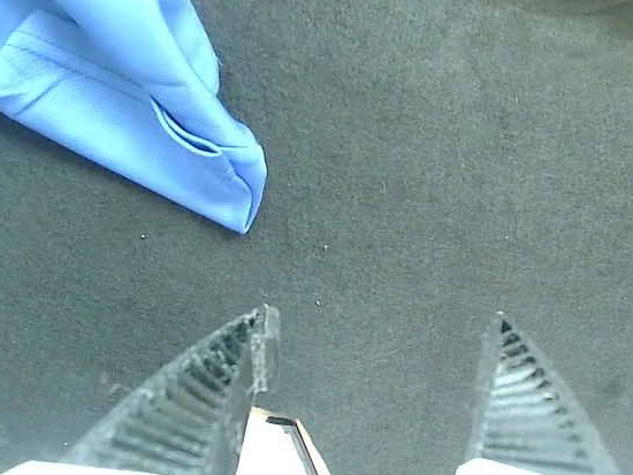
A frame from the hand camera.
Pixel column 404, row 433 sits 261 millimeters from the camera.
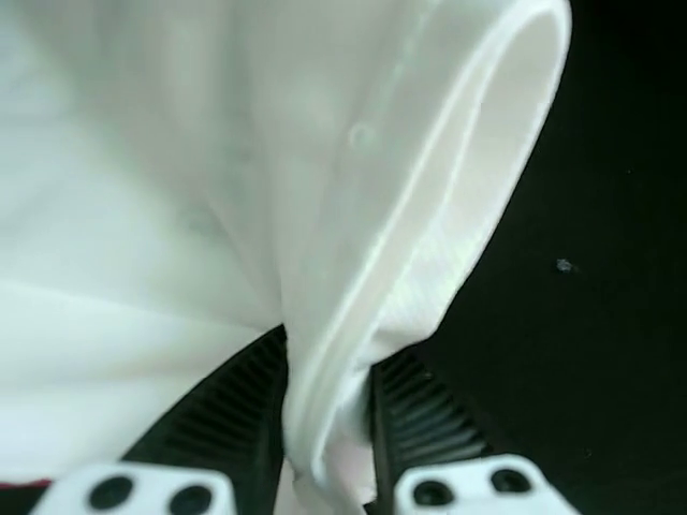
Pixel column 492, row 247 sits 207 millimeters from the camera.
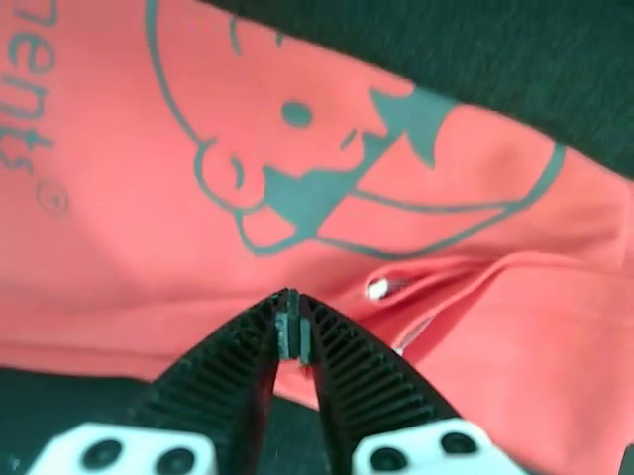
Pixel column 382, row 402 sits 88 millimeters from the camera.
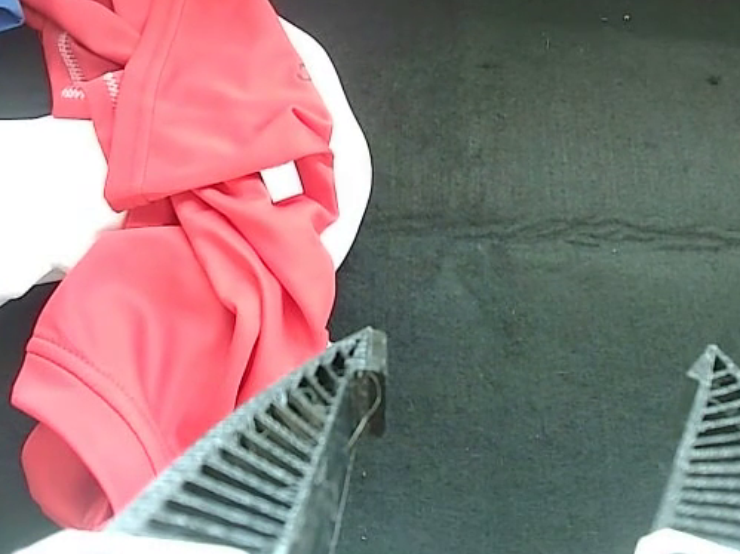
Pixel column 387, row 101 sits 386 millimeters from the camera.
